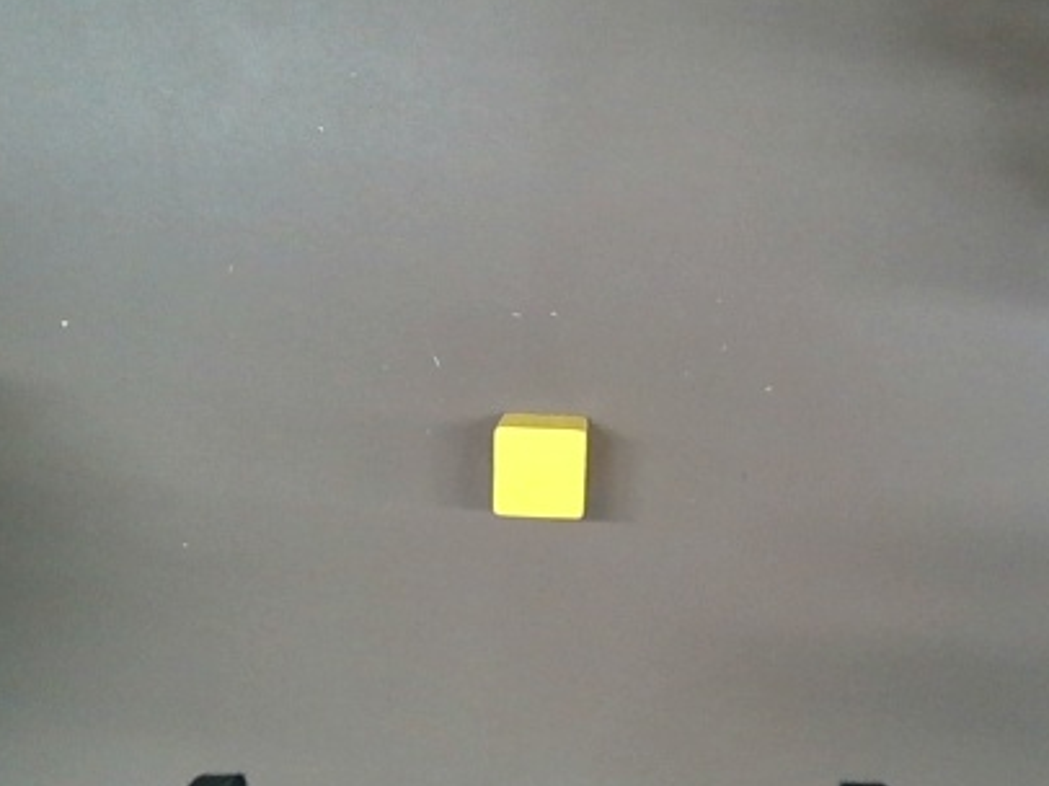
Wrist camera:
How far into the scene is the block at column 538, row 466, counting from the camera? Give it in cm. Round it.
54

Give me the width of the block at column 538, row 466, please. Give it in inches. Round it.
2

